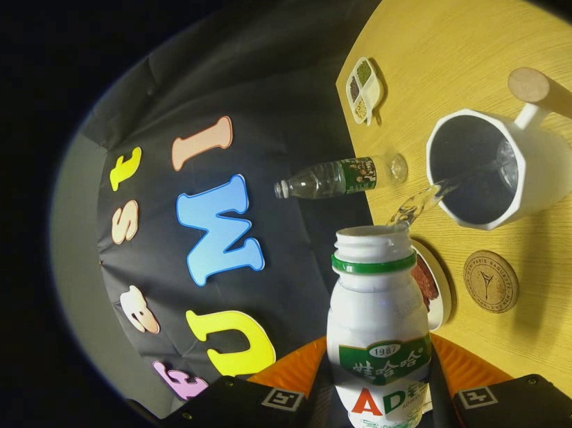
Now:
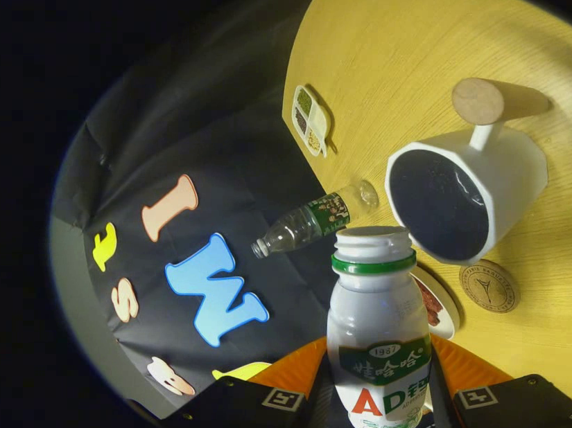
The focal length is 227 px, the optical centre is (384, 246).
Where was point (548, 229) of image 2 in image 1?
[564, 233]
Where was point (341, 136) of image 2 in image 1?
[389, 110]
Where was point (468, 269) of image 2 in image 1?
[475, 260]
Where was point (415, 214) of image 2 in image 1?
[449, 176]
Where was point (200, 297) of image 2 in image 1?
[203, 232]
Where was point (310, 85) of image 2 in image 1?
[373, 59]
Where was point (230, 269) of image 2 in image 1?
[241, 210]
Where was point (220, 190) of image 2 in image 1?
[255, 136]
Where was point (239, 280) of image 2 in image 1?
[246, 224]
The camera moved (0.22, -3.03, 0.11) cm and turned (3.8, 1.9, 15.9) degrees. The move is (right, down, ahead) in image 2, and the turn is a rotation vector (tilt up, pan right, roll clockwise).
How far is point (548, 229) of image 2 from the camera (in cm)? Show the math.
Match in image 1: (564, 233)
Lens distortion: too large to triangulate
Estimated depth ≈ 17.4 cm
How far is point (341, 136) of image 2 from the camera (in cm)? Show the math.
Match in image 1: (389, 110)
Lens distortion: too large to triangulate
Estimated depth ≈ 34.9 cm
